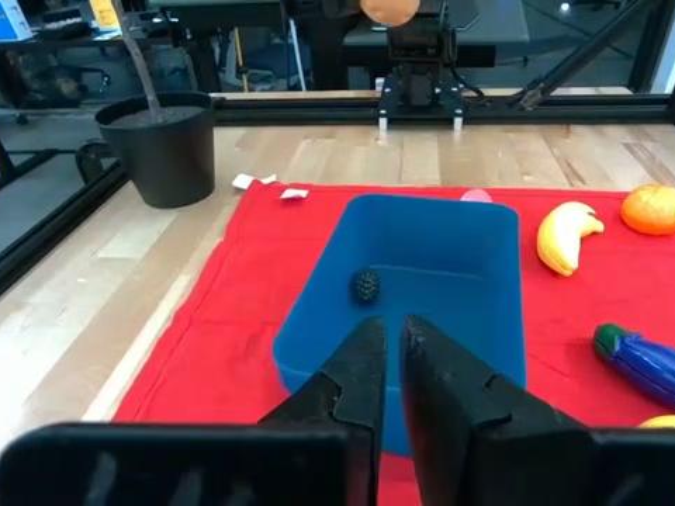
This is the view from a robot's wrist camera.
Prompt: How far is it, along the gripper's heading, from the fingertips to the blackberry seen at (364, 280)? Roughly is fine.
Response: 0.23m.

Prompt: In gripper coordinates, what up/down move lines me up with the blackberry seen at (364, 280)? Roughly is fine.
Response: Down: 0.08m.

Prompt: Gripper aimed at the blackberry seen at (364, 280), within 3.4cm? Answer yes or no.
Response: No.

